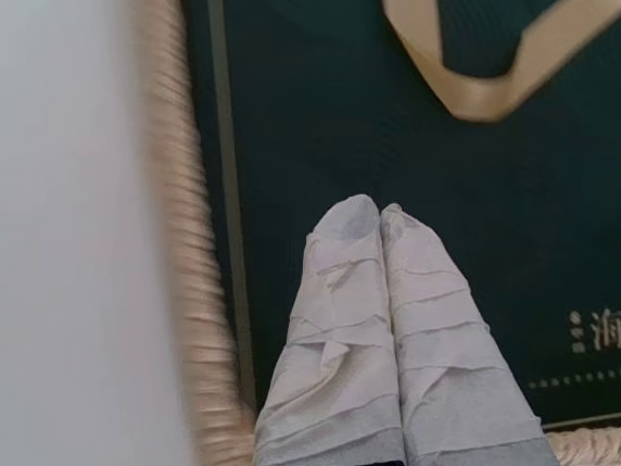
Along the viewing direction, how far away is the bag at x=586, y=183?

About 30.3 cm.

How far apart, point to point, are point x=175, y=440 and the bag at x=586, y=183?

About 20.0 cm.

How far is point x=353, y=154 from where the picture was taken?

About 28.8 cm.

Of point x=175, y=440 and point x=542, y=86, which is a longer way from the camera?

Point x=542, y=86.

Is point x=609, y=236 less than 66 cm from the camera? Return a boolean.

True

